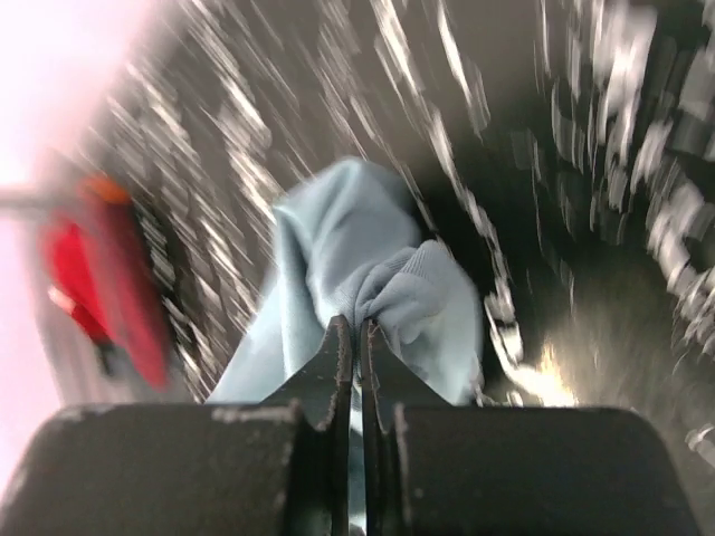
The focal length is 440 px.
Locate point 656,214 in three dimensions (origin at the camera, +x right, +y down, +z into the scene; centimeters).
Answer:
(16.7, -3.3, 24.6)

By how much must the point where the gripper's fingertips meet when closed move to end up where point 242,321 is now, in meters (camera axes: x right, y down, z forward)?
(-0.139, 0.038, 0.369)

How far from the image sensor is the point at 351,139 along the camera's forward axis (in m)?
0.38

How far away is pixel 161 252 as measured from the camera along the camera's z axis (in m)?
0.62

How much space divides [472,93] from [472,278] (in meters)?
0.13

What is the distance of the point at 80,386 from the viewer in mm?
751

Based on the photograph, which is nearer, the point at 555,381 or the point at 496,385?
the point at 555,381

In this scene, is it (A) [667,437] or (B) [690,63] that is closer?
(B) [690,63]

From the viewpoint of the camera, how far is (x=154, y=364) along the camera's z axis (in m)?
0.62

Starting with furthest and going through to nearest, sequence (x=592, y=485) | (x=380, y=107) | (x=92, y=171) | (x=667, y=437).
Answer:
(x=92, y=171), (x=380, y=107), (x=667, y=437), (x=592, y=485)

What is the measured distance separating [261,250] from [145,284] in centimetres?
25.5

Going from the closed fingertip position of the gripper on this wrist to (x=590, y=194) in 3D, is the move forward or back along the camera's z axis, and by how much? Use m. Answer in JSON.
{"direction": "forward", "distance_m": 0.117}

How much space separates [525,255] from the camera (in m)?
0.30

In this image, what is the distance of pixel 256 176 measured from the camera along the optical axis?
1.519ft

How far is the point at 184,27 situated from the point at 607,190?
1.618 feet

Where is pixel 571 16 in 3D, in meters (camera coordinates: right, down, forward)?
(0.125, -0.153, 0.258)

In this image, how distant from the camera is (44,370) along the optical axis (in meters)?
0.74

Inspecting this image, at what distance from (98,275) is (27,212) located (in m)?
0.30

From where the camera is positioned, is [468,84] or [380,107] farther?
[380,107]

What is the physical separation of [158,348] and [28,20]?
1.383ft

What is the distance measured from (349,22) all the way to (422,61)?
83mm

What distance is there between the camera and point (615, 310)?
0.27 metres

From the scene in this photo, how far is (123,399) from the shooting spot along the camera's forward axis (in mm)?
787

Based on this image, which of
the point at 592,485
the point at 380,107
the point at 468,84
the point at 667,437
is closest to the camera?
the point at 592,485

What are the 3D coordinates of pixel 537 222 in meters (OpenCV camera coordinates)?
(0.116, -0.033, 0.288)

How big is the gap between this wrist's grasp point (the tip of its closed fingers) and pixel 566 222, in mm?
191

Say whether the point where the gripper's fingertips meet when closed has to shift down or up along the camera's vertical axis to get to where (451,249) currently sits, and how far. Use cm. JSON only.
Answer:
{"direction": "up", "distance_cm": 3.7}
